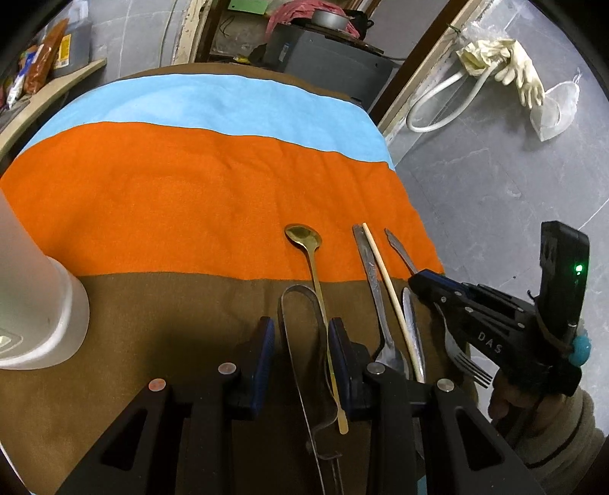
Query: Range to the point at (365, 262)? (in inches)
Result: 7.0 in
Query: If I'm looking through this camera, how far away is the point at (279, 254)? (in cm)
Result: 15.2 cm
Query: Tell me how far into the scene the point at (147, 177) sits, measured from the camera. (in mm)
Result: 136 mm
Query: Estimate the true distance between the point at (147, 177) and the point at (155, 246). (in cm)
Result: 6.1 cm
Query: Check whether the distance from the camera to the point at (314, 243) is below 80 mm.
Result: no
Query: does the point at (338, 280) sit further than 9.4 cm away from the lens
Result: yes
